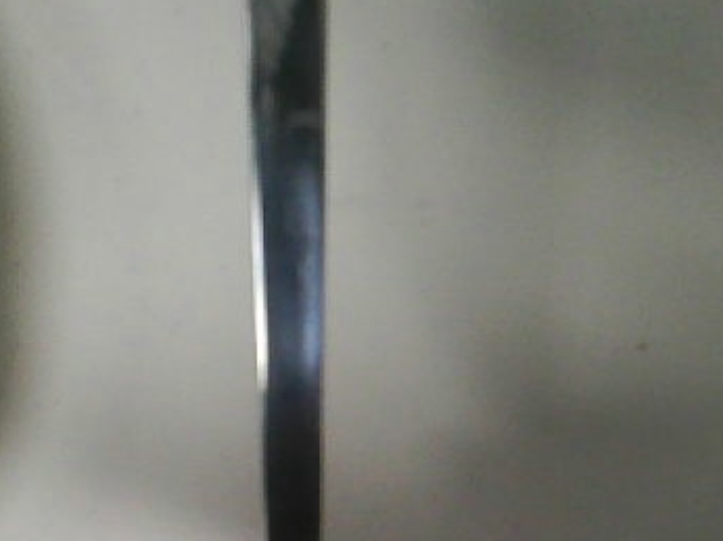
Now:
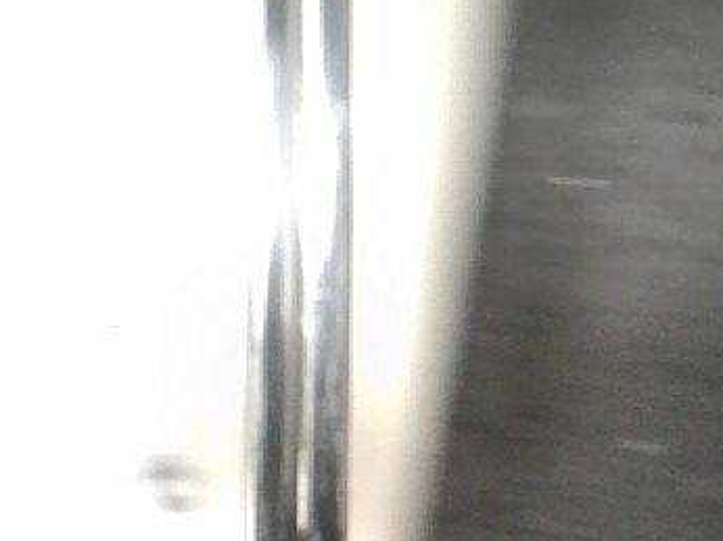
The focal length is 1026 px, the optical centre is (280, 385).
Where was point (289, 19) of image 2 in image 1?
moved
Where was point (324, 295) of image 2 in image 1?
moved
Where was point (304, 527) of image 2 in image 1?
moved
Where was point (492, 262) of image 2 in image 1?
out of view
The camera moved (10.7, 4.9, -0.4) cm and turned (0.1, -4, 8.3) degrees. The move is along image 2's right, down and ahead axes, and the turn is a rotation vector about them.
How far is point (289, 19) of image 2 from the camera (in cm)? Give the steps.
In image 1: it moved, so can't triangulate
Estimated depth ≈ 10.1 cm
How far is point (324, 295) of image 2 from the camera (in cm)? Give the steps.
In image 1: it moved, so can't triangulate
Estimated depth ≈ 10.7 cm
